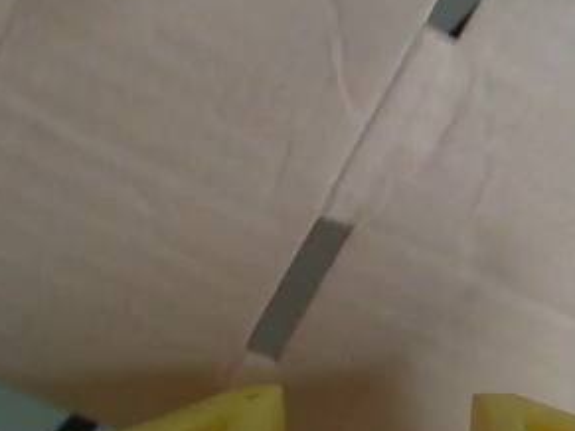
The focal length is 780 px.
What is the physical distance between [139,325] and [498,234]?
0.05 m

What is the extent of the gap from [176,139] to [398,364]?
4.1 centimetres

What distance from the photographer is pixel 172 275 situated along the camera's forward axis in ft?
0.32

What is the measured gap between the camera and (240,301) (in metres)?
0.10

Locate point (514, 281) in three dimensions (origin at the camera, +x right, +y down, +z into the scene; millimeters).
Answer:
(30, 9, 100)

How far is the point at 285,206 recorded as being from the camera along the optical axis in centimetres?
9.4

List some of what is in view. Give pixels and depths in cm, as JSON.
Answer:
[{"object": "paper box", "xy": [232, 22], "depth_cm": 8.7}]

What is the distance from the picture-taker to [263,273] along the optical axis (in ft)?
0.32

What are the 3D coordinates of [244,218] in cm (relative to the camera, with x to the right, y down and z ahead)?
(-0.5, 0.0, 9.4)

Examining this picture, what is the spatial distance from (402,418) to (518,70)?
0.157ft

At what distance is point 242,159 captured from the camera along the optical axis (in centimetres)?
9.1

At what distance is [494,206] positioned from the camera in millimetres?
96

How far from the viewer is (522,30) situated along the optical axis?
0.292 feet

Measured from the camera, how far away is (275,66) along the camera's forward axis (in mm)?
88
